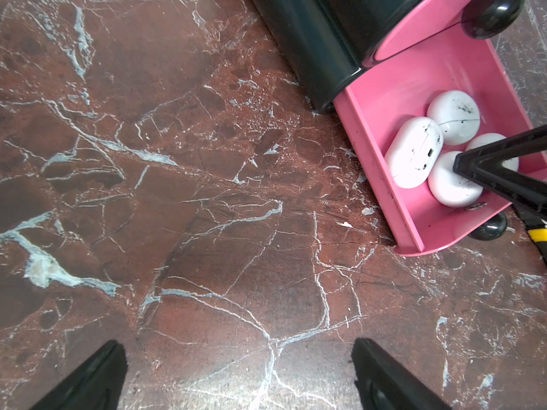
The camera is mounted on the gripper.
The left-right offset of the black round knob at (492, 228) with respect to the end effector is 8.7in right.
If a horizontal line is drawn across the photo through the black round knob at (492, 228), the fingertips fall below it.
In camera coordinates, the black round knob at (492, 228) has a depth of 8.2in.
